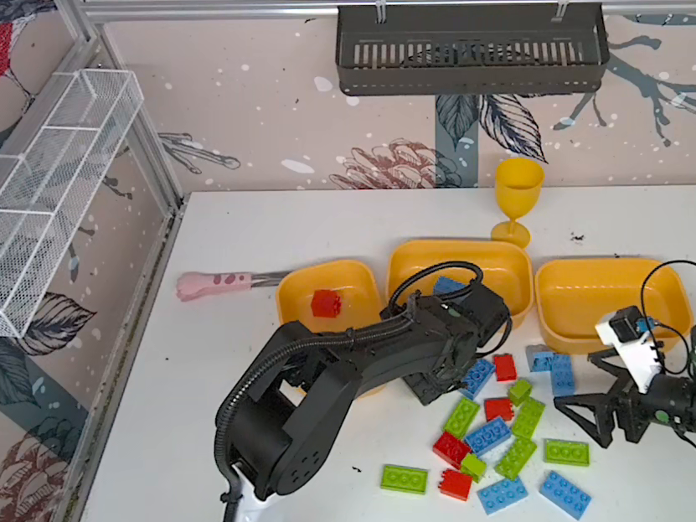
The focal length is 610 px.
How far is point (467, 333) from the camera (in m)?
0.72
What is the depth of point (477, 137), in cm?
120.4
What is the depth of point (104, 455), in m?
0.90
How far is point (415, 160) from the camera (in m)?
1.24
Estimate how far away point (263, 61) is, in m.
1.07
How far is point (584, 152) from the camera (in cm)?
123.6
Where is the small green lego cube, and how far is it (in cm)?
(474, 467), 86.6 cm
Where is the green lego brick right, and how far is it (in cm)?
(567, 452), 89.0 cm
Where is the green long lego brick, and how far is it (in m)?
(511, 462), 0.872 m
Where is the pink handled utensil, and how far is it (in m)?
(190, 284), 1.069 m
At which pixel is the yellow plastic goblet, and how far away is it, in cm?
(518, 181), 107.0 cm
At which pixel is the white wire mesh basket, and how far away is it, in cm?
(59, 169), 85.0 cm
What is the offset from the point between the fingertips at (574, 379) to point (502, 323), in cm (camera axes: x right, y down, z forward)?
-8.8, -6.7, 4.1
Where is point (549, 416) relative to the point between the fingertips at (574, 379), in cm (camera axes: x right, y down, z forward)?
-0.3, 9.0, 15.1
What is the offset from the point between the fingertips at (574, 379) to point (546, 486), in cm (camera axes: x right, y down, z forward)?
-2.2, 16.5, 6.9
